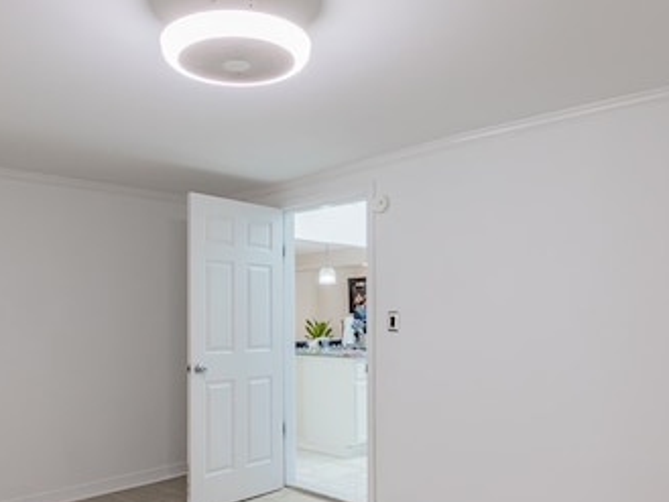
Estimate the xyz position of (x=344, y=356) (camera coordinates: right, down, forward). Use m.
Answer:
(0.08, 0.97, 5.69)

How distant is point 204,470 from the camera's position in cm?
401

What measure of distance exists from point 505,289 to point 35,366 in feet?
10.1

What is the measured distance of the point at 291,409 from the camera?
4751mm

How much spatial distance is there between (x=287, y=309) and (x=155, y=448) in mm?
1518

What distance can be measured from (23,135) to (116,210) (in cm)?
138

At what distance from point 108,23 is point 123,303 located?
2929 millimetres

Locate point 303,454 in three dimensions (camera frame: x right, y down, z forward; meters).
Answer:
(-0.29, 1.89, 5.71)

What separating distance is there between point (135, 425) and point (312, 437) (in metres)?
1.81

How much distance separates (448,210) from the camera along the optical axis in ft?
11.9

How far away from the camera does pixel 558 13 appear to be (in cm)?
213

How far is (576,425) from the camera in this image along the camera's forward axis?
3.05 m

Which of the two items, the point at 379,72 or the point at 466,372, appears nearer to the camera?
the point at 379,72

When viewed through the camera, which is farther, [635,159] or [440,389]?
[440,389]

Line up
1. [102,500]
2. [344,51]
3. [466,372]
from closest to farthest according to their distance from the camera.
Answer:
1. [344,51]
2. [466,372]
3. [102,500]

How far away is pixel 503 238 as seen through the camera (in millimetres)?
3392

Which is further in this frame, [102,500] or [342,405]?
[342,405]

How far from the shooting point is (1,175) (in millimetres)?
4045

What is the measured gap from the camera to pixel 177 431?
496 cm

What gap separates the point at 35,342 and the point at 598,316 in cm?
348

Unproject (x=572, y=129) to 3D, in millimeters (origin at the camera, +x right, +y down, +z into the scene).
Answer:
(1149, -585, 3158)

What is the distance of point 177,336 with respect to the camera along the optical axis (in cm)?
501

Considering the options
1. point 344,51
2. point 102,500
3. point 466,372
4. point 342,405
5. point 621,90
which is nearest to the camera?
point 344,51
